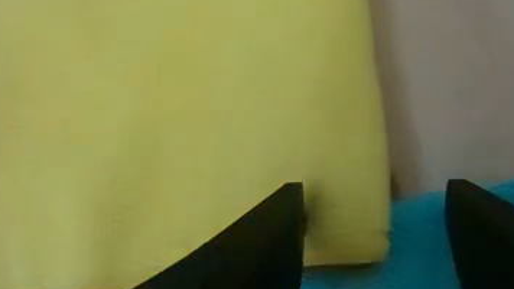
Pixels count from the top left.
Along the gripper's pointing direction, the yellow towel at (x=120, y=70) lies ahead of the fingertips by 6 cm.
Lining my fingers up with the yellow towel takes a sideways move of 8 cm left.
